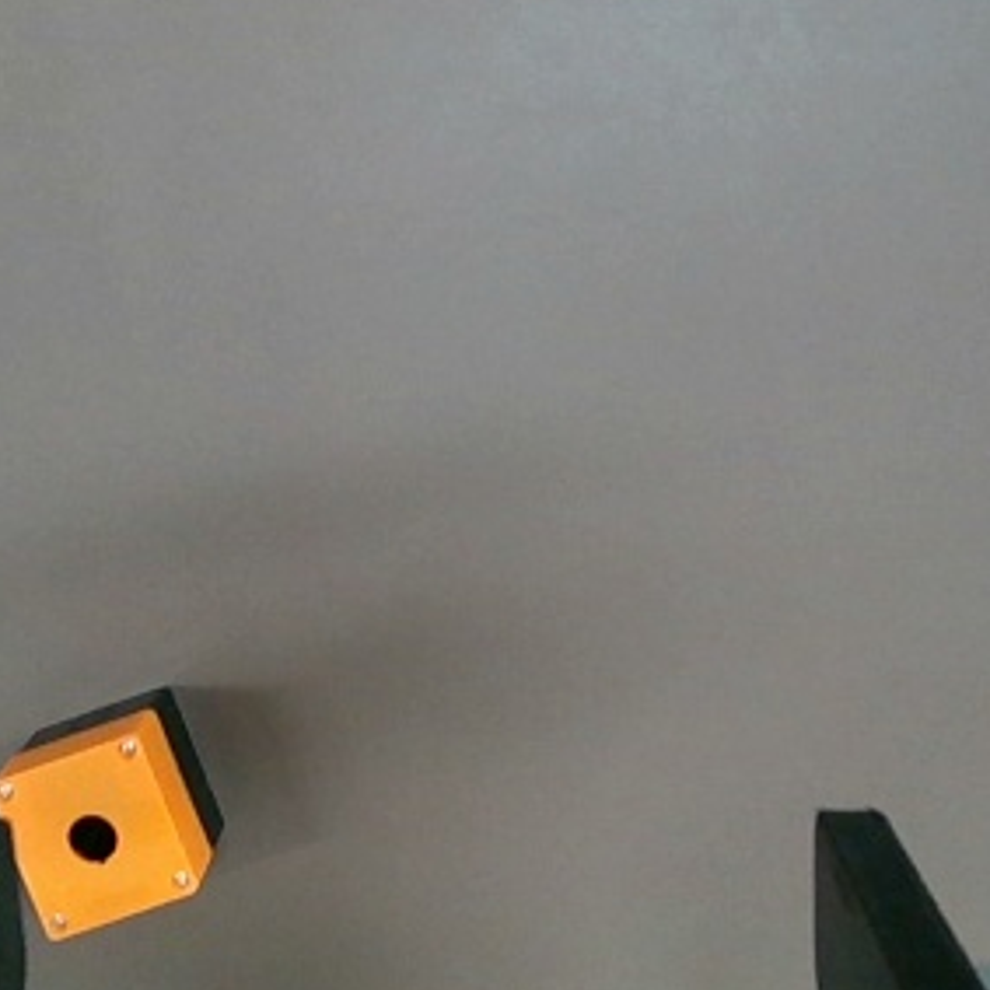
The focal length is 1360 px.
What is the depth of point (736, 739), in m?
0.652
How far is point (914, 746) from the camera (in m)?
0.653
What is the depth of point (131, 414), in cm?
63.4
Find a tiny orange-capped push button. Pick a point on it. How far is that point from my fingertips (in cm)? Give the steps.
Where the fingertips would meet: pixel (419, 837), depth ≈ 16.4 cm
Tiny orange-capped push button: pixel (106, 802), depth ≈ 58.9 cm
Forward = object depth − fingertip depth = 58.9 − 16.4 = 42.5 cm
Right of the fingertips ≈ -16.5 cm
Down from the fingertips ≈ 14.0 cm
Total distance = √(forward² + right² + down²) = √(42.5² + (-16.5)² + 14.0²) = 47.7 cm
